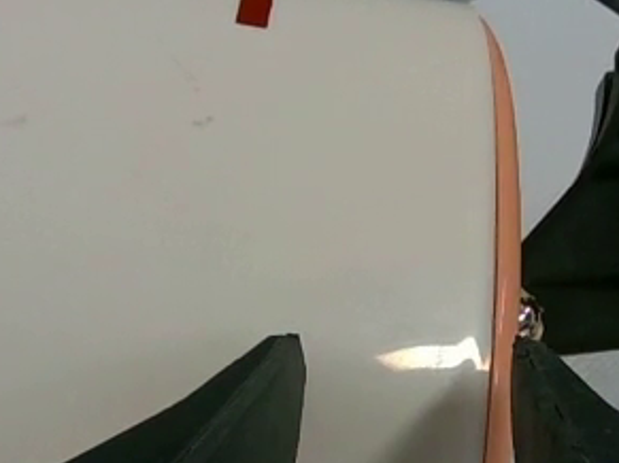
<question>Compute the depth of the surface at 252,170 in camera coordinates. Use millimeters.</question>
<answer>168 millimeters</answer>
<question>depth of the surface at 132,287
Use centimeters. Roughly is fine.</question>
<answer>15 centimeters</answer>
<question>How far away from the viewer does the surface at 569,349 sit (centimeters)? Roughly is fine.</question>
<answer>26 centimeters</answer>
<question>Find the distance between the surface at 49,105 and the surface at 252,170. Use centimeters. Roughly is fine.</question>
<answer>4 centimeters</answer>
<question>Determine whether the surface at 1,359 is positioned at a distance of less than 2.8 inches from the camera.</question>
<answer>Nope</answer>
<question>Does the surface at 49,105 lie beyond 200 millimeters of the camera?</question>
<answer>Nope</answer>
